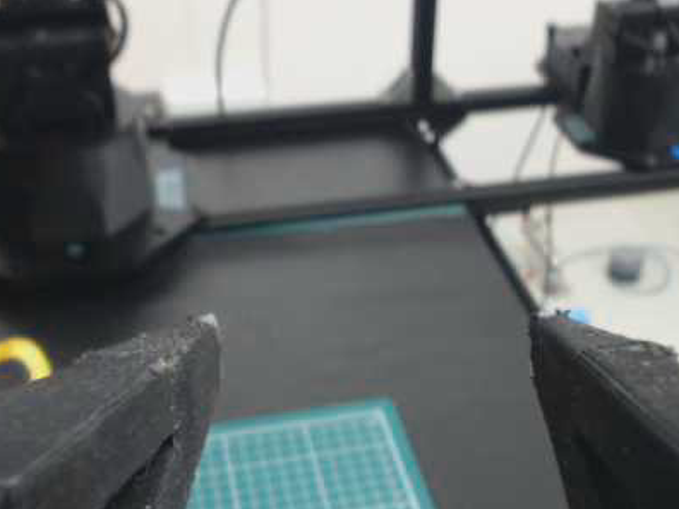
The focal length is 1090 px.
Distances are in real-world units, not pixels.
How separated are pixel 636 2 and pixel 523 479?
1.461ft

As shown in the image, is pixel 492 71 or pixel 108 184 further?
pixel 492 71

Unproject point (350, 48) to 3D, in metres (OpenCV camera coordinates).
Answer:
(0.021, -0.373, 1.994)

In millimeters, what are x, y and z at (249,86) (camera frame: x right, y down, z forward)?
(-158, -296, 1946)

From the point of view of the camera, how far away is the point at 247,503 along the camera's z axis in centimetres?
62.0

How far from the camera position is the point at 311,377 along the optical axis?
0.71m

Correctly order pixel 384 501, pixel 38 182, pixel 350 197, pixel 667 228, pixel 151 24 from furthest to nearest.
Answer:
1. pixel 667 228
2. pixel 151 24
3. pixel 350 197
4. pixel 38 182
5. pixel 384 501

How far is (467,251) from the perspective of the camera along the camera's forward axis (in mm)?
829

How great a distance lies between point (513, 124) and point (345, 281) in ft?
4.95

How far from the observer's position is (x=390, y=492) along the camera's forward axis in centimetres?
62.6

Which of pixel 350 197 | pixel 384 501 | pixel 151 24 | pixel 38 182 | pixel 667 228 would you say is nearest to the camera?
pixel 384 501

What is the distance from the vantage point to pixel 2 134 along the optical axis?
77.9cm

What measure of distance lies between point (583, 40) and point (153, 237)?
448 mm

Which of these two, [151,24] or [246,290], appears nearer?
[246,290]

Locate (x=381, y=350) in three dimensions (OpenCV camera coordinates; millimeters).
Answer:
(28, 65, 732)

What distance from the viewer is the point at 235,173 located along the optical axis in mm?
921

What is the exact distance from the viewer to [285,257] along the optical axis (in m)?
0.82

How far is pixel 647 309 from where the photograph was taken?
1.99 m

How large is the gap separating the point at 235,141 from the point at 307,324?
0.27 metres

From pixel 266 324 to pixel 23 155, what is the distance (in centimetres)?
20.3

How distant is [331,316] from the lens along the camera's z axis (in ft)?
2.50

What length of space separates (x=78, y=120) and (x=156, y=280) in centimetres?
12.5

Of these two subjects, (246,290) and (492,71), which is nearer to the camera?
(246,290)
